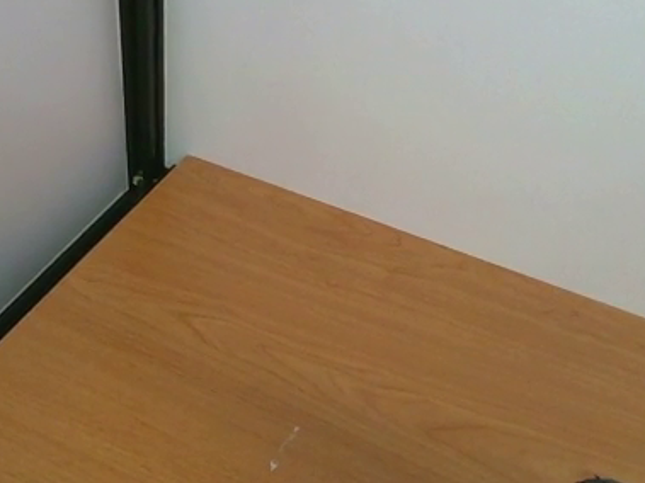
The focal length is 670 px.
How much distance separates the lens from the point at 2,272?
541 mm

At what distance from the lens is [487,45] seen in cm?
52.0

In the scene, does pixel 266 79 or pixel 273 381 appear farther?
pixel 266 79

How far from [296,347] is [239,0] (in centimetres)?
29.5

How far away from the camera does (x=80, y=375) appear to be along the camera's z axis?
0.459m

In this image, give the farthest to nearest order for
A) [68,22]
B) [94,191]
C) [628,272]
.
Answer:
[94,191] → [628,272] → [68,22]

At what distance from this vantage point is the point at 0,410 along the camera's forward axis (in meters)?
0.426

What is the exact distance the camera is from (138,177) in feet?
2.273

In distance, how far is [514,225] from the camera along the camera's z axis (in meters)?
0.597

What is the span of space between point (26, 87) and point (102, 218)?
178mm

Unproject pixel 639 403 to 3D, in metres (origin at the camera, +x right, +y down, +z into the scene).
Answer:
(0.243, 0.126, 0.532)

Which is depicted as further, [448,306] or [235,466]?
[448,306]

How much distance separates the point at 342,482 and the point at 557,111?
0.319m

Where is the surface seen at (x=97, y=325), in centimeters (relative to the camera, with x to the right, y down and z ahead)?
(-17.3, 6.5, 49.7)

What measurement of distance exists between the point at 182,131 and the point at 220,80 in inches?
3.02

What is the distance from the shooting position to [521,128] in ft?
1.795

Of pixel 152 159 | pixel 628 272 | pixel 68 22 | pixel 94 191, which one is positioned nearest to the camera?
pixel 68 22

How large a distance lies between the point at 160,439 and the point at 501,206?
34.5cm

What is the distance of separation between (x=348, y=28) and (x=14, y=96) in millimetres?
267

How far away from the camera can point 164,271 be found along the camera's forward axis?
55.3 centimetres

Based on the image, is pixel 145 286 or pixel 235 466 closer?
pixel 235 466

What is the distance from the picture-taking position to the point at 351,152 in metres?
0.614

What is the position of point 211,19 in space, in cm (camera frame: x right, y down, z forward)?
(-9.8, -19.5, 58.9)
